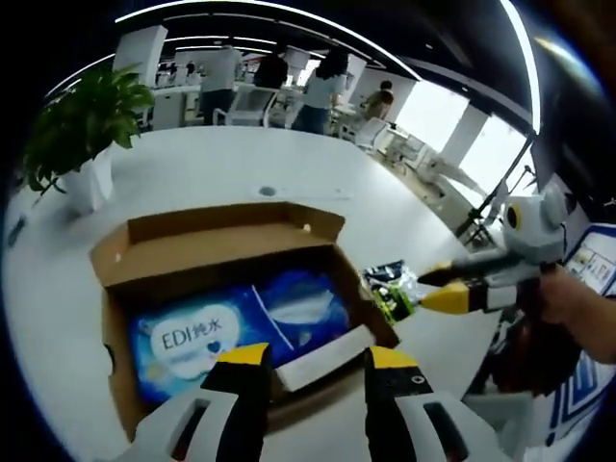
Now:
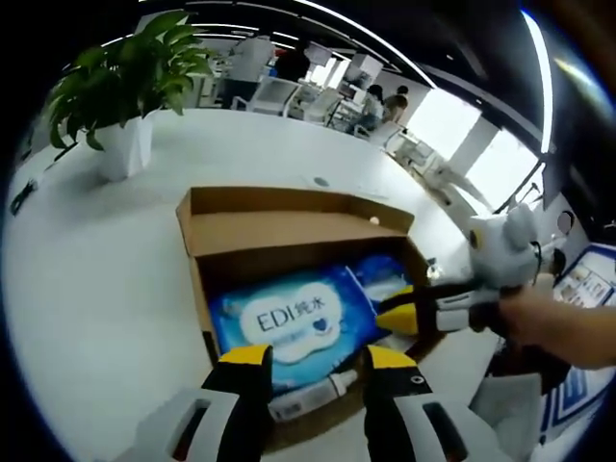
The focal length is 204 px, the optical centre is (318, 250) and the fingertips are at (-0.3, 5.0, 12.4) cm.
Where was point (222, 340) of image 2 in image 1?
[137, 356]
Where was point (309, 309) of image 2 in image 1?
[205, 331]
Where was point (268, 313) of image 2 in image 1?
[170, 333]
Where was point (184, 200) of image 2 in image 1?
[108, 236]
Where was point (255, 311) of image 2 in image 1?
[162, 331]
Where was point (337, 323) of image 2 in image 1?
[232, 345]
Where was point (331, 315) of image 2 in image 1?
[226, 337]
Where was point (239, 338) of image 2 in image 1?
[149, 354]
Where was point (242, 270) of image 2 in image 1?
[156, 293]
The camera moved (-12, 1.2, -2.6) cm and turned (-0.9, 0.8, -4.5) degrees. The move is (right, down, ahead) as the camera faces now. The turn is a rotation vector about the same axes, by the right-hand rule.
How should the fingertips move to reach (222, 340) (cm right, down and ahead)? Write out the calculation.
Same point in image 1: (137, 356)
Lens distortion: too large to triangulate
Depth ≈ 15.6 cm
Right of the camera ≈ -8.6 cm
Down from the camera ≈ 8.0 cm
Offset = (right, down, depth) − fingertips = (-8.6, 8.0, 15.6) − (-0.3, 5.0, 12.4) = (-8.3, 3.0, 3.2) cm
Between the fingers? no
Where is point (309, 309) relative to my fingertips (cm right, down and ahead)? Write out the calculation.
Same point in image 1: (205, 331)
Lens distortion: too large to triangulate
Depth ≈ 20.7 cm
Right of the camera ≈ -1.0 cm
Down from the camera ≈ 6.2 cm
Offset = (right, down, depth) − fingertips = (-1.0, 6.2, 20.7) − (-0.3, 5.0, 12.4) = (-0.7, 1.2, 8.3) cm
Between the fingers? no
